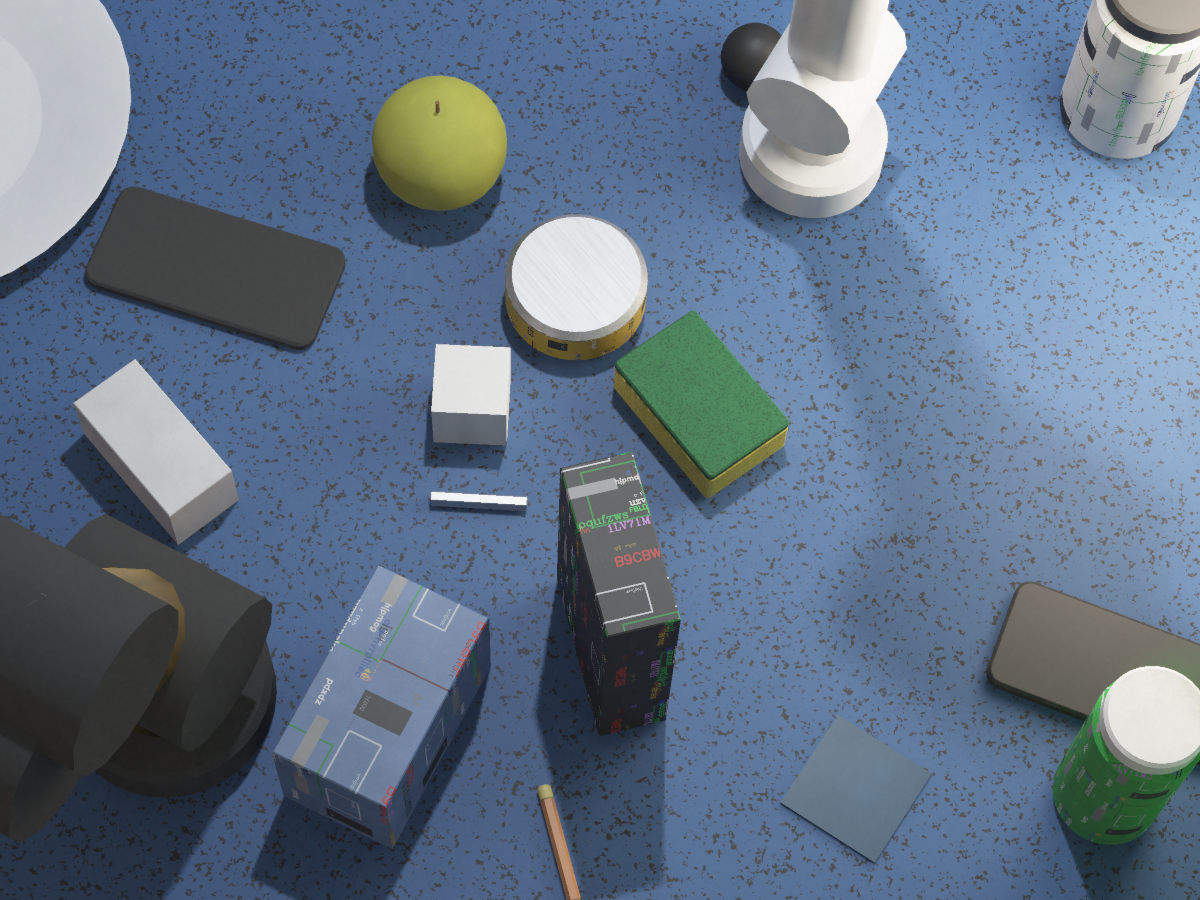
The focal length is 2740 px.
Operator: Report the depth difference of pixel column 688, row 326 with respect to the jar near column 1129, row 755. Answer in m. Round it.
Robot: 0.2m.
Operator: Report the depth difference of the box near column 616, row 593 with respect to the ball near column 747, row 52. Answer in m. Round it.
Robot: -0.3m.
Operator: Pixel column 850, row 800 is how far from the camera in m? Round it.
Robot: 1.5m.
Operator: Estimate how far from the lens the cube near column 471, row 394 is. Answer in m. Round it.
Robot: 1.6m.
